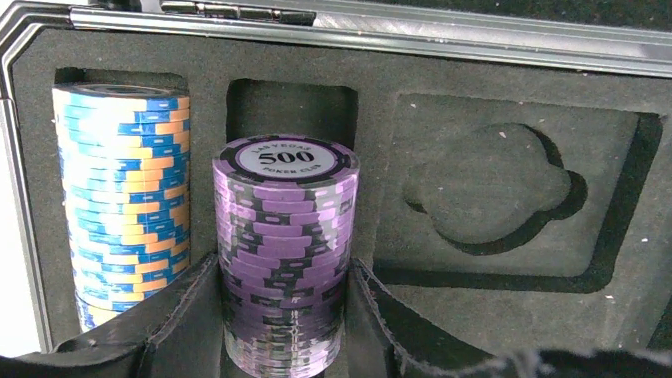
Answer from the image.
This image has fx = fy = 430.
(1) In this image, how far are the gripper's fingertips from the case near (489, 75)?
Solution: About 8.9 cm.
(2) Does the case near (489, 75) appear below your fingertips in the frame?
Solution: No.
